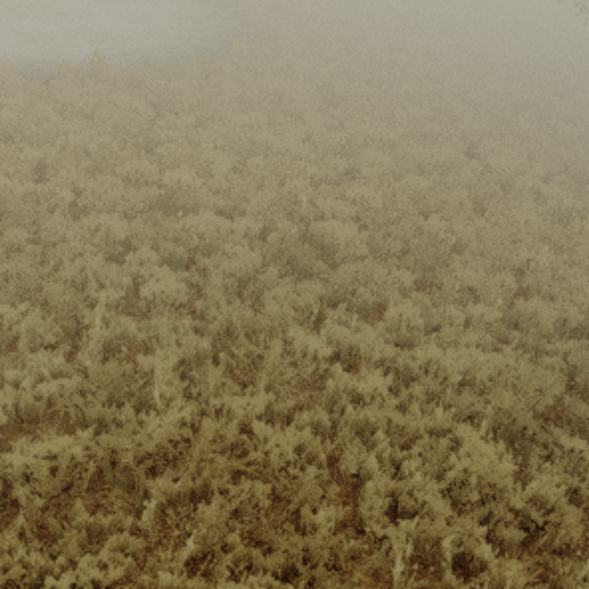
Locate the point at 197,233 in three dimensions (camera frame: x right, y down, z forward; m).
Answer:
(-1.27, -0.88, 9.12)

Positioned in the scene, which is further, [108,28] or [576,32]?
[576,32]

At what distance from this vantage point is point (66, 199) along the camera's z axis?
9521 millimetres

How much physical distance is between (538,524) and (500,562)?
696 mm

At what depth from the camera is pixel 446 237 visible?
10.7 meters

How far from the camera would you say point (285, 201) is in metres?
10.8

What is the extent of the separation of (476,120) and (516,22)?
93.3 ft

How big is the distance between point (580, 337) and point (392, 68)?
14.5m

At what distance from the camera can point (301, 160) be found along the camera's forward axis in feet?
41.3

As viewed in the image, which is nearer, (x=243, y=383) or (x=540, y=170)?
(x=243, y=383)

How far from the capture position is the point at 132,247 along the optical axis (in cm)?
890

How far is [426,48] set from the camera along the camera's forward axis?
956 inches

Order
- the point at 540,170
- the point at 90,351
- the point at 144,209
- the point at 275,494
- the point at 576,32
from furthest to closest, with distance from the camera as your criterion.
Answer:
the point at 576,32
the point at 540,170
the point at 144,209
the point at 90,351
the point at 275,494

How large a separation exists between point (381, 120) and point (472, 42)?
1599 cm

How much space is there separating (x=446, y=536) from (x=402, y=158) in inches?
355

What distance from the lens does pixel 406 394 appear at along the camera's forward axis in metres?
7.18

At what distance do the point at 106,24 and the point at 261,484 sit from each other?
17846 millimetres

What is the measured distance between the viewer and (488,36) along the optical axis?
30.9 meters

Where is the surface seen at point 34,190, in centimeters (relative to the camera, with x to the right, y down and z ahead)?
(-370, -159, 994)

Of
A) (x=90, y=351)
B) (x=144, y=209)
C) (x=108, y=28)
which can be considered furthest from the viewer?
(x=108, y=28)

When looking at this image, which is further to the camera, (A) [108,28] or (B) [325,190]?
(A) [108,28]

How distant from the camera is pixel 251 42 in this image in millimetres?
19546

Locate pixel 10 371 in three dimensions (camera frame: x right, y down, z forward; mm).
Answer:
(-2617, 679, 6678)
